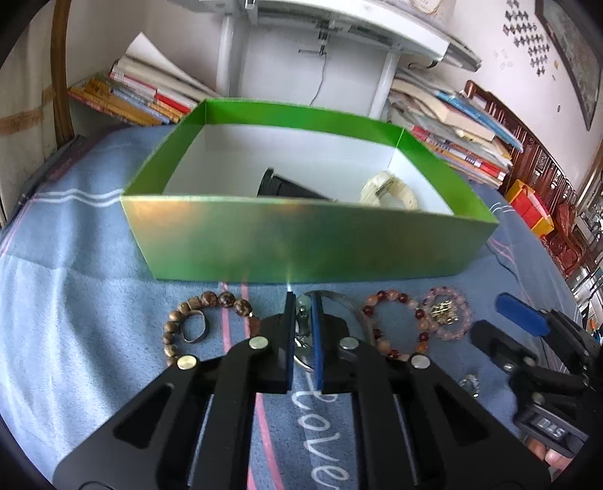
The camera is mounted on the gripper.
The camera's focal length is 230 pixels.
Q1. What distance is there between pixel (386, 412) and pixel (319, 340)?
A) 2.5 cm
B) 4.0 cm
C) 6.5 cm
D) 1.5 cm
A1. B) 4.0 cm

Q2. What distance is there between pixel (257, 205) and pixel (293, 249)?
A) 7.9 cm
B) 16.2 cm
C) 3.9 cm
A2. C) 3.9 cm

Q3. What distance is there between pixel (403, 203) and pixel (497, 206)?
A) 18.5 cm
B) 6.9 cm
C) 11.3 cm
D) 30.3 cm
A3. D) 30.3 cm

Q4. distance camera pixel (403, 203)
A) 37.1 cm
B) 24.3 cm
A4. B) 24.3 cm

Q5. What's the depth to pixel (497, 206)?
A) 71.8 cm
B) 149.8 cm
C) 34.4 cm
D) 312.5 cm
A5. C) 34.4 cm

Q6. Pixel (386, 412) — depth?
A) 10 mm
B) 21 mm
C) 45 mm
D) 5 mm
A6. C) 45 mm

